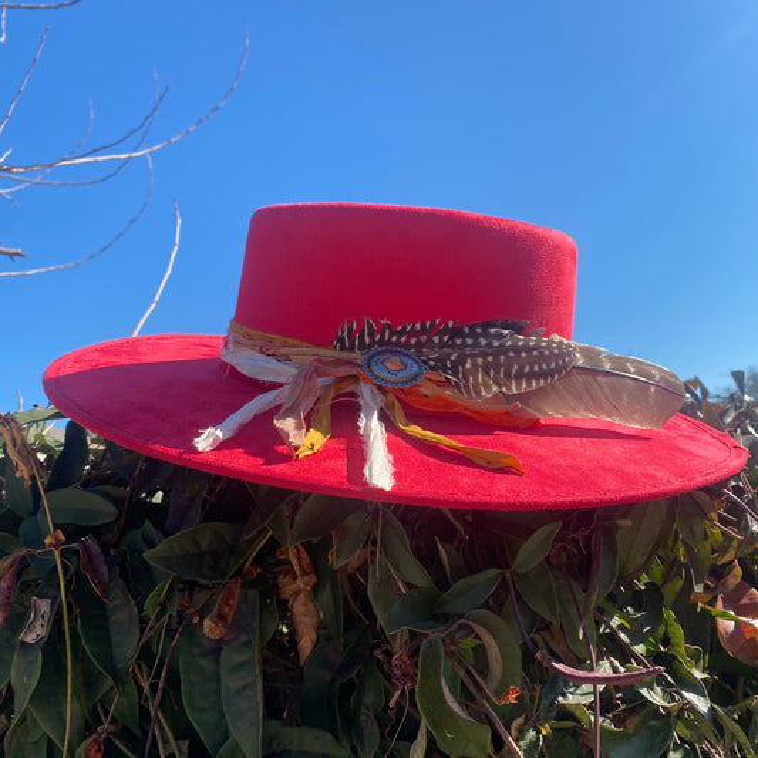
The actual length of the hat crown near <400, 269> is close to 18.6 centimeters.
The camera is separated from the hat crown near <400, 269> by 56.0 centimeters.
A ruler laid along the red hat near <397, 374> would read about 37.4 centimeters.
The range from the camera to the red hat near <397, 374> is 52.8 centimeters.
